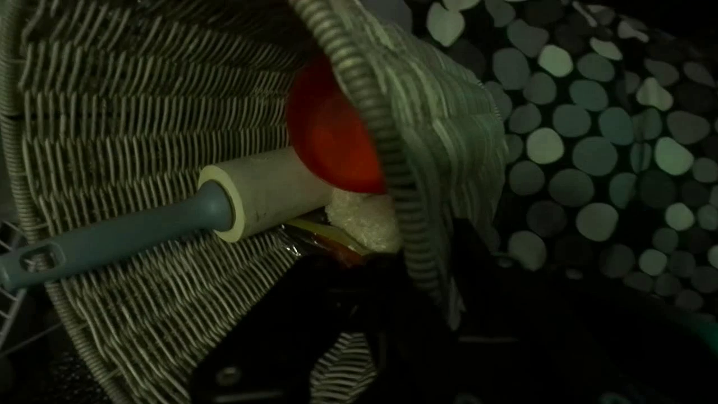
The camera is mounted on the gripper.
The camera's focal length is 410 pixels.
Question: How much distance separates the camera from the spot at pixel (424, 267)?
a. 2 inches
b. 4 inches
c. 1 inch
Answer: b

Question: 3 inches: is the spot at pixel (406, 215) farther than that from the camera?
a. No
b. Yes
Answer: b

